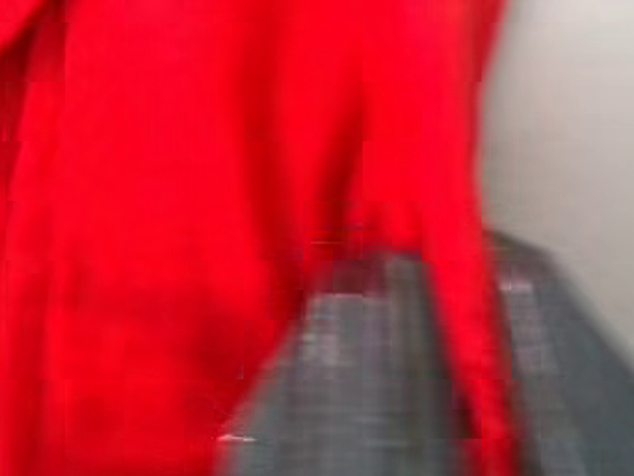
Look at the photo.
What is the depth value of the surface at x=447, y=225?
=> roughly 7.3 cm
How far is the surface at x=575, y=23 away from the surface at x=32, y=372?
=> roughly 9.7 cm
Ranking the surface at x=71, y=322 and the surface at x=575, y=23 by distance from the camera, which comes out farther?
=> the surface at x=575, y=23
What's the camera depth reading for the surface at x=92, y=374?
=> roughly 8.5 cm
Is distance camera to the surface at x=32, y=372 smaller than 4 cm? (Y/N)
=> N
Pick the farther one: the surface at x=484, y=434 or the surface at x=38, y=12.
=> the surface at x=38, y=12
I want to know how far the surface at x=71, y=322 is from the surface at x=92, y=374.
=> roughly 0.7 cm
